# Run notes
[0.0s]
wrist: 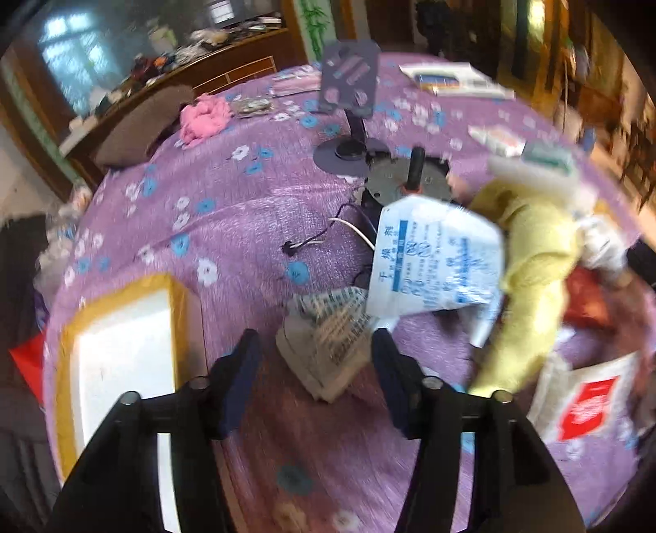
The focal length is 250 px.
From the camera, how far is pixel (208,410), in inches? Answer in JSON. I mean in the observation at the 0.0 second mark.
{"value_in": 2.6}

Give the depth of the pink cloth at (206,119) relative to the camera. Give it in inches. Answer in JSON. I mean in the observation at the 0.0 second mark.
{"value_in": 13.0}

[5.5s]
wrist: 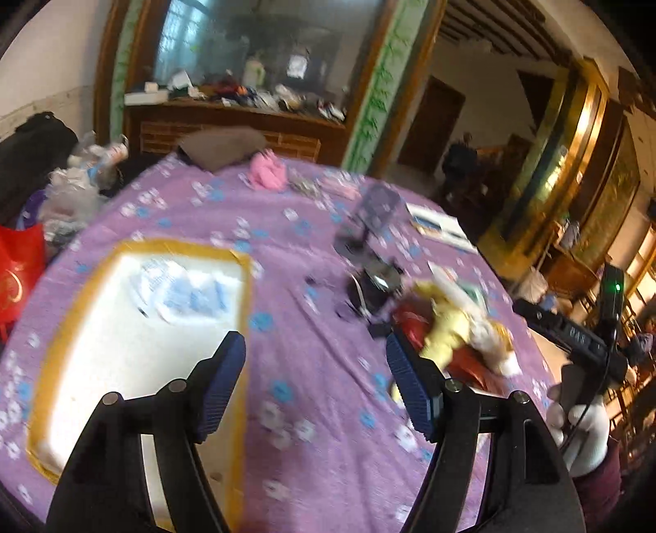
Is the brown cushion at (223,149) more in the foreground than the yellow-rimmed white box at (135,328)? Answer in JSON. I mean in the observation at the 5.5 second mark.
{"value": false}

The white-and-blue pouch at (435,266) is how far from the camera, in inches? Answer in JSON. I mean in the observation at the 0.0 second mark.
{"value_in": 4.3}

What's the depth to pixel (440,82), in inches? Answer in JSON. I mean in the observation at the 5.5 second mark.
{"value_in": 130.3}

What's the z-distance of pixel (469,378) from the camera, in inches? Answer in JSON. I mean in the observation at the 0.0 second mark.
{"value_in": 4.9}

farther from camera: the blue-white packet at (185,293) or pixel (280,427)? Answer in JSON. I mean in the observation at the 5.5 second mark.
{"value": "blue-white packet at (185,293)"}

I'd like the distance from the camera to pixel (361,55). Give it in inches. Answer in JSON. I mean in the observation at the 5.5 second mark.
{"value_in": 37.6}

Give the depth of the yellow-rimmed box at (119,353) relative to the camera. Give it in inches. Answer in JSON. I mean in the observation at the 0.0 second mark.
{"value_in": 6.7}

